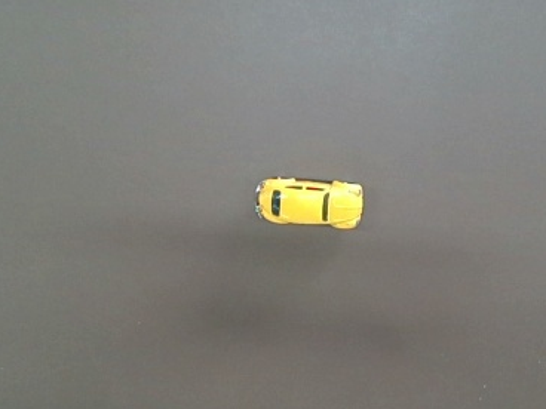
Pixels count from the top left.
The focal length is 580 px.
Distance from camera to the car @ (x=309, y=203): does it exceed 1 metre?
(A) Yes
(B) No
B

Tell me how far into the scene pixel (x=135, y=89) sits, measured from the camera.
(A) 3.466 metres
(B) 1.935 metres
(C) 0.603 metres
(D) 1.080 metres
C

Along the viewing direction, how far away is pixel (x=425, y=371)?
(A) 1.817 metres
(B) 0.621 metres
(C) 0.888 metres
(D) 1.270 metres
B

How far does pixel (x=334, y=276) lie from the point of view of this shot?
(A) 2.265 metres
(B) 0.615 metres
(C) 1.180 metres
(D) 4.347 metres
B

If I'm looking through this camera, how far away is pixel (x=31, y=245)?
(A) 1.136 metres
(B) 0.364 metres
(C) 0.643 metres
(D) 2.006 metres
C

